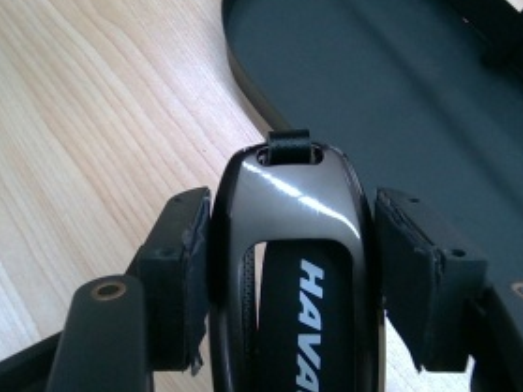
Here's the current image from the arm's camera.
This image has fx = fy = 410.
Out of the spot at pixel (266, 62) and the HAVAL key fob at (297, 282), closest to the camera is the HAVAL key fob at (297, 282).
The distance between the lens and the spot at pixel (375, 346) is 8.9 cm.
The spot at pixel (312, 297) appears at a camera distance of 8.8 cm.
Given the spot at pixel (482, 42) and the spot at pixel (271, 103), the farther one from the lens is the spot at pixel (482, 42).
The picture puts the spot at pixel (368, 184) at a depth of 24.4 cm.
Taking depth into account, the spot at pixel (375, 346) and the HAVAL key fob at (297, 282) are 2.2 cm apart.
